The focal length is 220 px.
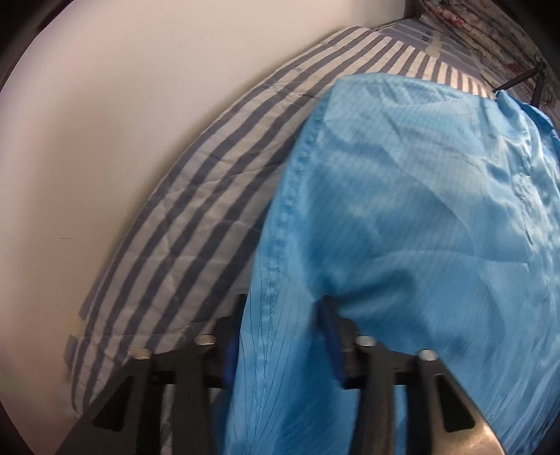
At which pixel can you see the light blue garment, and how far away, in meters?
(413, 217), 0.109 meters

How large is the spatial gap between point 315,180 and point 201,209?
10.2 cm

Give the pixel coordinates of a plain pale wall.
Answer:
(123, 105)

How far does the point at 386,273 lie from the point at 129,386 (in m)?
0.13

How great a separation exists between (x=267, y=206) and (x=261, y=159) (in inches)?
1.79

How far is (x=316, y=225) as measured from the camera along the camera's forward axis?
122mm

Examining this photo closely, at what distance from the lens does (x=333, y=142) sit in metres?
0.13

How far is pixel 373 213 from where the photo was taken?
11.5cm

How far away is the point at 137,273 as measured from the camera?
17.0cm

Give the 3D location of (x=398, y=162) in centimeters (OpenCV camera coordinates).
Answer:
(8.2, -4.9, 12.1)

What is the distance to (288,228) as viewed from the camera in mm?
115

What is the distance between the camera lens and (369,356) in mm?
62

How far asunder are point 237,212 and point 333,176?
0.08m

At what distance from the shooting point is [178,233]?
0.17 meters

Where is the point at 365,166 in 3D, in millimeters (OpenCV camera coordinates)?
(57, -45, 125)

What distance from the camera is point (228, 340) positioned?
0.07 meters

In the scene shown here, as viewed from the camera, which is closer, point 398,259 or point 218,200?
point 398,259

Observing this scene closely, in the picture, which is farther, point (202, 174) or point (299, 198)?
point (202, 174)
